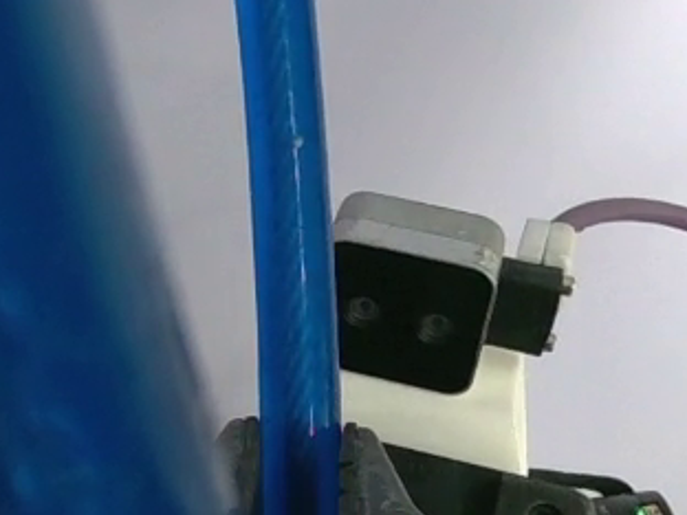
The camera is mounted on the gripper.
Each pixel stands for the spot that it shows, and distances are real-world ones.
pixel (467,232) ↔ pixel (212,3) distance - 404 mm.
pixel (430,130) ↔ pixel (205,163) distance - 144 mm.
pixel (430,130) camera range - 605 mm.
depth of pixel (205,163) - 614 mm.
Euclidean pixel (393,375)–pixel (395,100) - 387 mm.
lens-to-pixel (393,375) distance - 236 mm.
